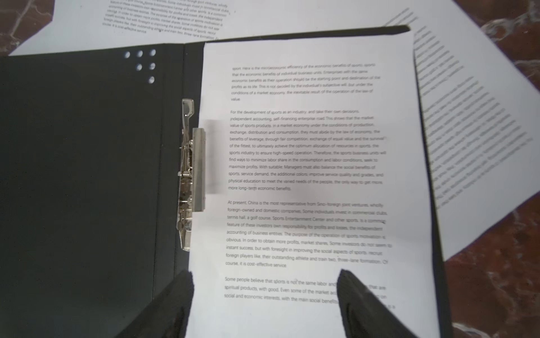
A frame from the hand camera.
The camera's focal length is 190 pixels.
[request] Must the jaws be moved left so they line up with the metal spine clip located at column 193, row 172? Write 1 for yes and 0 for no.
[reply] 1
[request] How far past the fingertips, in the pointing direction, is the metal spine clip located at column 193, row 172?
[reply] The metal spine clip located at column 193, row 172 lies ahead of the gripper tips, along the gripper axis, by 99 millimetres.
